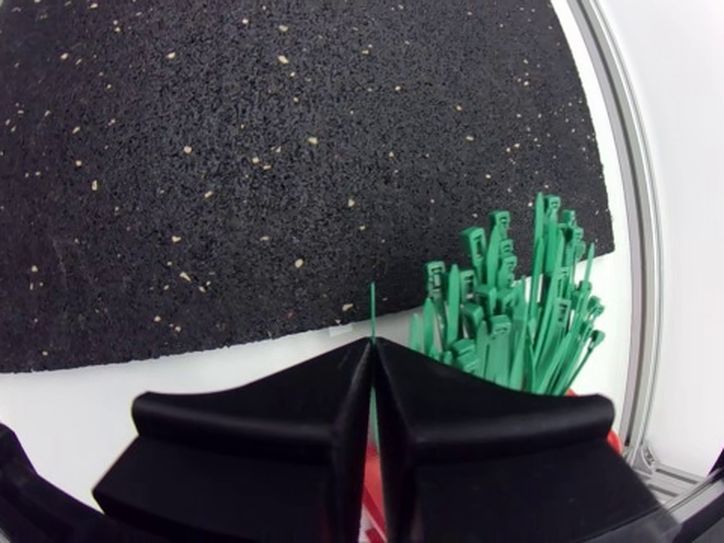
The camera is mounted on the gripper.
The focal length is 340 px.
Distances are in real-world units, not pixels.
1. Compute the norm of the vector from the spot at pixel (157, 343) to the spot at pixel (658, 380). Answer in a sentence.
My estimate is 0.588 m.
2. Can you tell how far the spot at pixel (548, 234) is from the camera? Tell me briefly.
Somewhere near 0.141 m.
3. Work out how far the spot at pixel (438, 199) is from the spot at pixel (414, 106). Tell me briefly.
Approximately 0.067 m.
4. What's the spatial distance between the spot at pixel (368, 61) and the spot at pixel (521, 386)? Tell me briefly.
0.218 m
